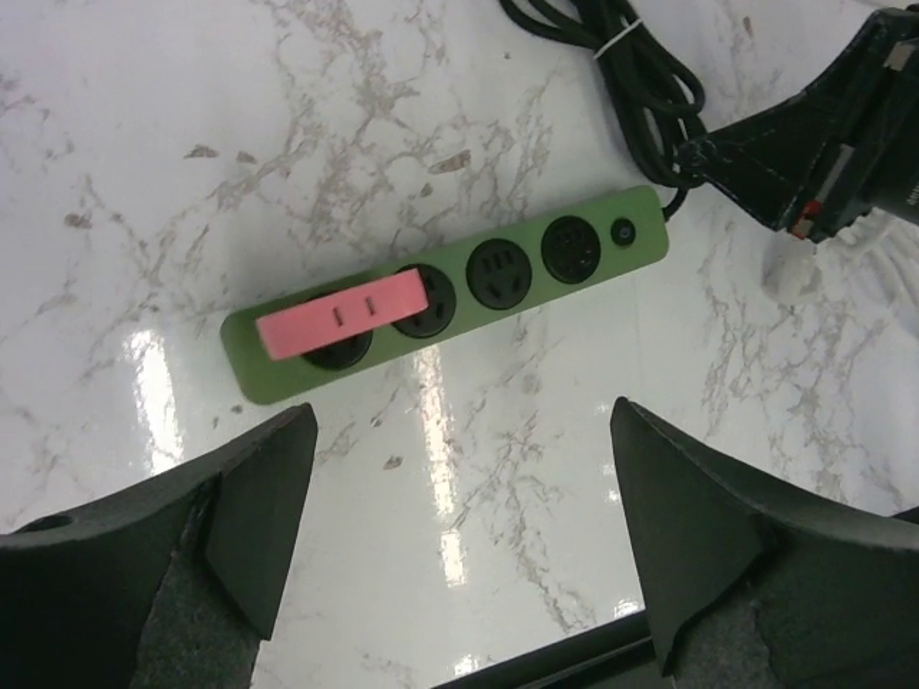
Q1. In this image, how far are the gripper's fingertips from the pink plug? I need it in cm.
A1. 8.2 centimeters

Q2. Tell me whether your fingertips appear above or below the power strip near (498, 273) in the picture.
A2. below

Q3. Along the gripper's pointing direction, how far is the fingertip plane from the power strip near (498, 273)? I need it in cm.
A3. 13.4 centimeters

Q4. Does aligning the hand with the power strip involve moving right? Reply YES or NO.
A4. YES

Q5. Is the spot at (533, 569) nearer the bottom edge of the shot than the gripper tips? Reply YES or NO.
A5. YES

